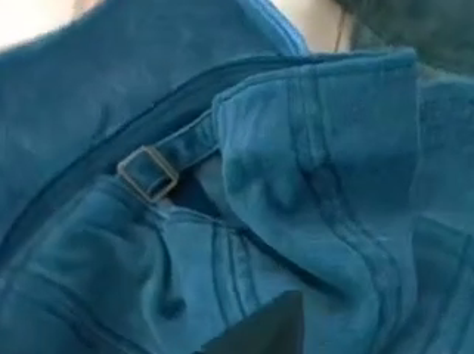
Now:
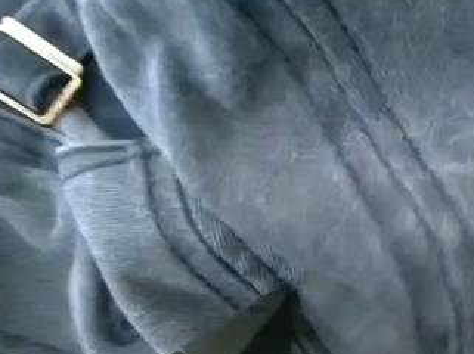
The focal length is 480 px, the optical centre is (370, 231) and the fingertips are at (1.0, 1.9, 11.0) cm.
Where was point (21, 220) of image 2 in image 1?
[124, 252]
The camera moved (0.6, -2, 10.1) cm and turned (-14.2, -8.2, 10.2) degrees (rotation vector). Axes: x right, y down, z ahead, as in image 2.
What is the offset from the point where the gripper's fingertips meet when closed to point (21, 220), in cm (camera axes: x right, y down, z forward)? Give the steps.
Same point in image 1: (124, 252)
Lens distortion: small
With the camera's turn undone = (124, 252) rotated by (14.2, 8.2, -10.2) degrees = (200, 170)
Parallax in x = 200 - 21 = 179 px
Pixels from centre = 200 - 370 = -170 px
Depth = (focal length * move right - pixels from centre * move ahead) / parallax = (480 * 0.6 - (-170) * 10.1) / 179 = (288 - (-1717)) / 179 = 2005 / 179 = 11.2 cm
Right of the camera: about -8.3 cm
Down from the camera: about -0.3 cm
Offset = (right, down, depth) - fingertips = (-8.3, -0.3, 11.2) - (1.0, 1.9, 11.0) = (-9.3, -2.2, 0.2) cm
Between the fingers? no
